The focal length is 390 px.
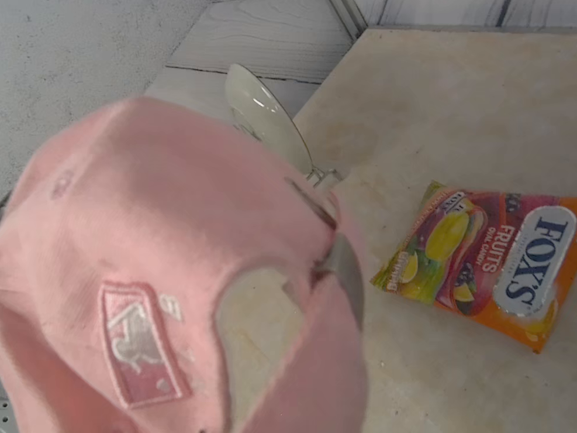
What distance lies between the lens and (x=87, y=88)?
1.926 ft

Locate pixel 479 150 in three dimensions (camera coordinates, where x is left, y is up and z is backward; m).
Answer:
(-0.203, 0.068, -0.489)

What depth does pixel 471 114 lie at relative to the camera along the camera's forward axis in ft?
1.712

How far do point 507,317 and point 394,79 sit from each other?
0.384m

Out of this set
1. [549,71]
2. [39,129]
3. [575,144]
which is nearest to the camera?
[575,144]

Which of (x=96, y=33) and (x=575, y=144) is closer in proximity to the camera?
(x=575, y=144)

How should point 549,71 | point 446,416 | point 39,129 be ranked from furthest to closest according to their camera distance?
point 39,129 > point 549,71 > point 446,416

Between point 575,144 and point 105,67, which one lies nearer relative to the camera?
point 575,144

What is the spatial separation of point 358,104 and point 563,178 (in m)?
0.306

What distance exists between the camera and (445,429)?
0.359 meters

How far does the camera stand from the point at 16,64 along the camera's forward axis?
52.1 centimetres

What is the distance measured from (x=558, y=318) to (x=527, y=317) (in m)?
0.028

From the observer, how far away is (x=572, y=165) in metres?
0.427

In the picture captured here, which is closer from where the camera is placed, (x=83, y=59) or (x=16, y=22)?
(x=16, y=22)

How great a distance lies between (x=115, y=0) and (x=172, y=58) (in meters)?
0.119

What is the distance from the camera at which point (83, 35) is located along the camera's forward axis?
560mm

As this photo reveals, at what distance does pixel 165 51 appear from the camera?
2.082 ft

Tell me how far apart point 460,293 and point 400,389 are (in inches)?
3.96

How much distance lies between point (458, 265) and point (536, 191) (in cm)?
10.5

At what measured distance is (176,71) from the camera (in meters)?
0.659

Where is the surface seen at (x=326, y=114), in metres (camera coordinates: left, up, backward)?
(-0.055, 0.160, -0.696)

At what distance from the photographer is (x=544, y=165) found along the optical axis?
0.440 m

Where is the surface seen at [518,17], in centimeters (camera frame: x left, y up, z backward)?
(-27.0, 22.6, -55.0)
